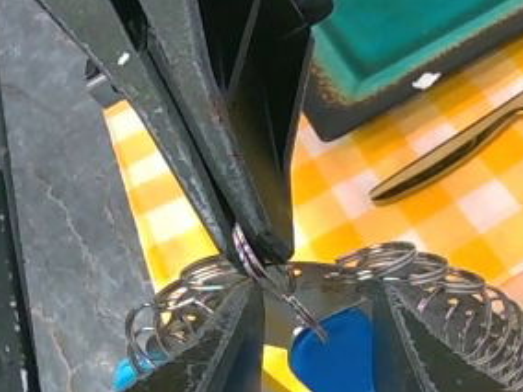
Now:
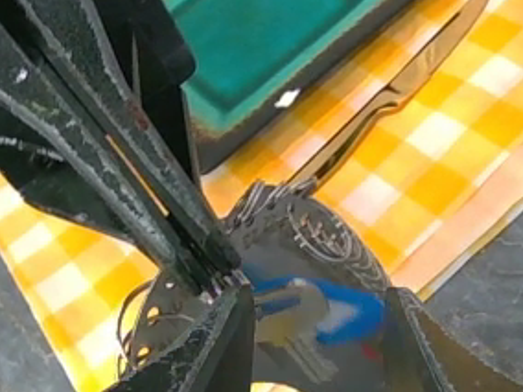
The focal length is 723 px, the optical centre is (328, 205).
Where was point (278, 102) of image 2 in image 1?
[416, 81]
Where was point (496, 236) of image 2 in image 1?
out of view
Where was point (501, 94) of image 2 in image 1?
out of view
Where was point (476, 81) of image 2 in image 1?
out of view
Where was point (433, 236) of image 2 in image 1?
out of view
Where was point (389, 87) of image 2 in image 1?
out of view
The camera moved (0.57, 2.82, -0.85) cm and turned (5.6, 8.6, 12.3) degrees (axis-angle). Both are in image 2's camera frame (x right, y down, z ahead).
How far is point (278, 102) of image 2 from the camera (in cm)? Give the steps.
In image 1: (416, 81)
Lens distortion: small
With the camera's turn undone = (416, 81) rotated by (-5.6, -8.6, -12.3) degrees = (287, 149)
Shift in y = 149 − 102 = 47 px
Pixels from centre = 149 − 205 = -56 px
Depth = (focal length × move down − pixels from centre × move ahead) / shift = (723 × 2.82 − (-56) × (-0.85)) / 47 = (2038.86 − 47.6) / 47 = 1991.26 / 47 = 42.4 cm
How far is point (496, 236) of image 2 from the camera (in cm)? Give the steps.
In image 1: out of view, so can't triangulate
Depth by eye ≈ 36.1 cm
